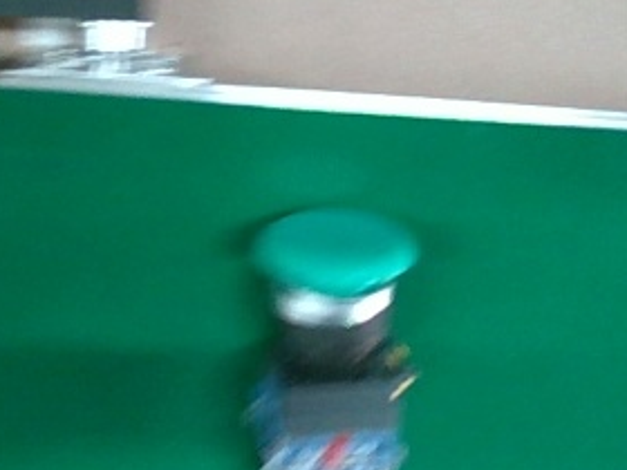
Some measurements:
- How long is the green-capped button near (332, 251) physically?
- approximately 4.4 cm
